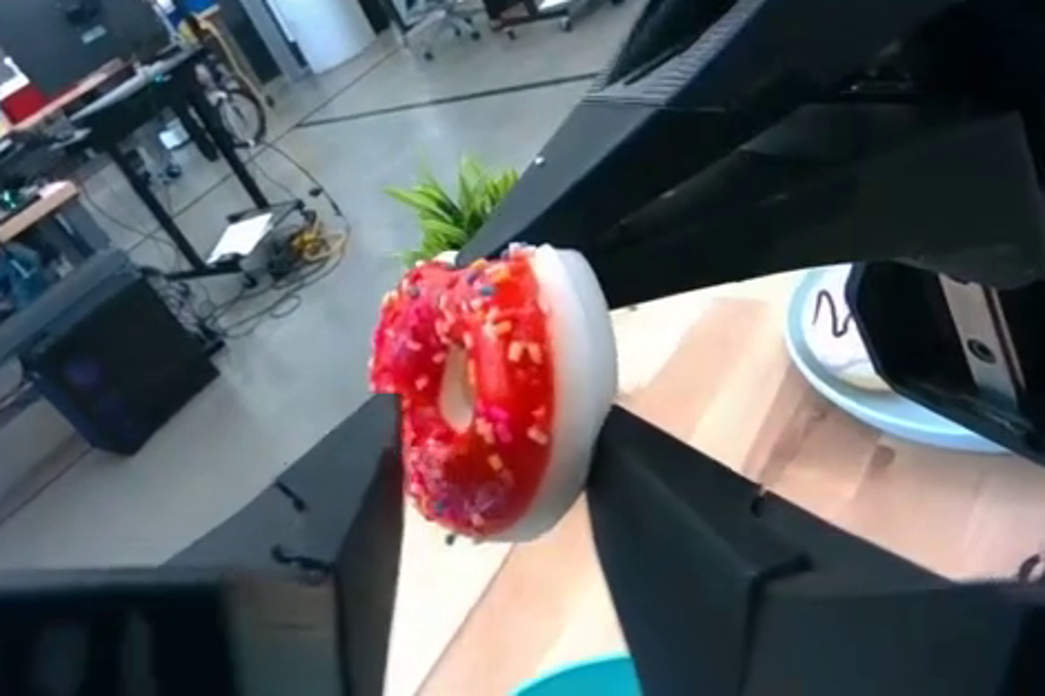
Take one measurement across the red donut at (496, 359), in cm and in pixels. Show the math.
True size ≈ 3.8 cm
Opposite edges: (475, 264), (522, 538)
Size in pixels = √((522 - 475)² + (538 - 264)²) = 278 px
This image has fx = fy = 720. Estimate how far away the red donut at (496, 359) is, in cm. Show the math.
Depth = focal length × true size / size in pixels = 720 × 3.8 / 278 = 9.8 cm
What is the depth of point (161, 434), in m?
2.66
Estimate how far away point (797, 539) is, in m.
0.07
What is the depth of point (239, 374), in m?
2.78
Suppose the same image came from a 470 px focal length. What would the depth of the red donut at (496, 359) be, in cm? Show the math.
Depth = focal length × true size / size in pixels = 470 × 3.8 / 278 = 6.4 cm
